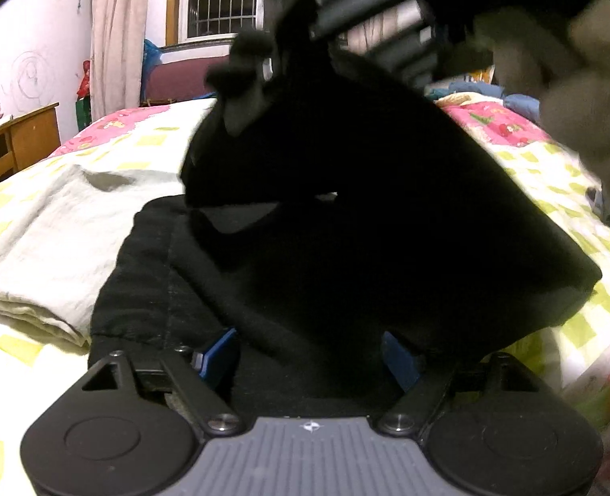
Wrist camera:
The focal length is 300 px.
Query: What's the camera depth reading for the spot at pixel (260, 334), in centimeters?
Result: 14.7 cm
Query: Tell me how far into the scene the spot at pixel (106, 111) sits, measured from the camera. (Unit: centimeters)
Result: 185.4 cm
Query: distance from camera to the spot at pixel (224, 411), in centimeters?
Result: 6.3 cm
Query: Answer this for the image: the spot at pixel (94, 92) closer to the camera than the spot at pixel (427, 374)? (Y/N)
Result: N
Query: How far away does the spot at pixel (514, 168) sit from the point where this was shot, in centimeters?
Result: 66.2 cm
